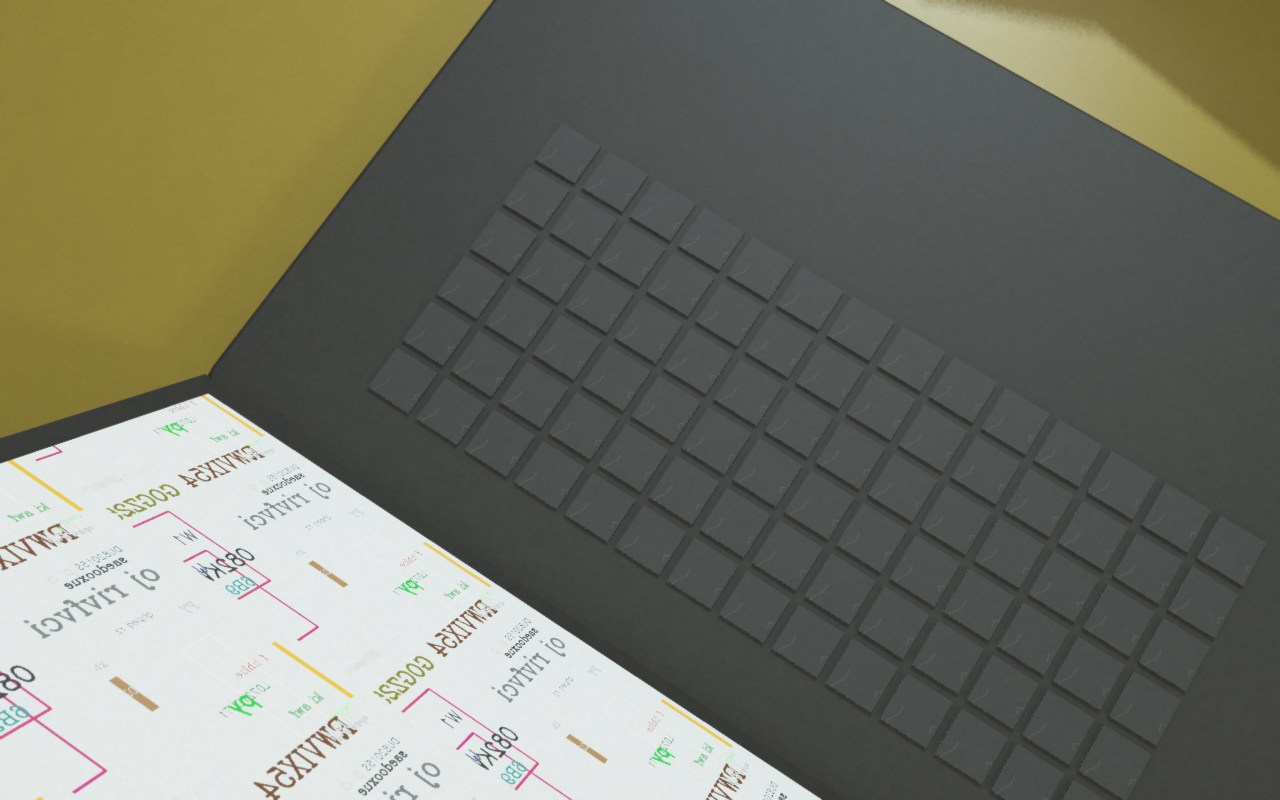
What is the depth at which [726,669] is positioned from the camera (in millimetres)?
444

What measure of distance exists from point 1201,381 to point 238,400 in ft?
1.010

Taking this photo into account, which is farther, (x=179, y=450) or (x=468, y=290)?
(x=468, y=290)

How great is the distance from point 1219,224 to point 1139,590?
0.417ft

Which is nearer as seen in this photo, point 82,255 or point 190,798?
point 190,798

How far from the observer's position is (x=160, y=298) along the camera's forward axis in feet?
1.612

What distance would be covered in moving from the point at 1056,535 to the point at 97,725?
0.936 feet

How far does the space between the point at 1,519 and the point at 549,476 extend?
0.165 metres

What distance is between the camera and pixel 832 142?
0.492 meters

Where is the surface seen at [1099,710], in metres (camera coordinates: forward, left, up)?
(0.439, -0.138, -0.093)

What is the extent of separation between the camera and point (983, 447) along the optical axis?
1.514ft

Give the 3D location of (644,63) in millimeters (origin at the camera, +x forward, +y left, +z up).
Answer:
(501, -2, 115)

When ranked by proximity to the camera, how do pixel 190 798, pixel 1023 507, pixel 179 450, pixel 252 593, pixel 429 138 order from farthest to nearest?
pixel 429 138
pixel 1023 507
pixel 179 450
pixel 252 593
pixel 190 798

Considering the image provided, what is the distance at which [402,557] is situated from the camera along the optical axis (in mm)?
430

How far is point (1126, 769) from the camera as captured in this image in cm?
43.4

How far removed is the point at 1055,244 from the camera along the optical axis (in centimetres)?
48.1

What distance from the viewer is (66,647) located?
326 millimetres
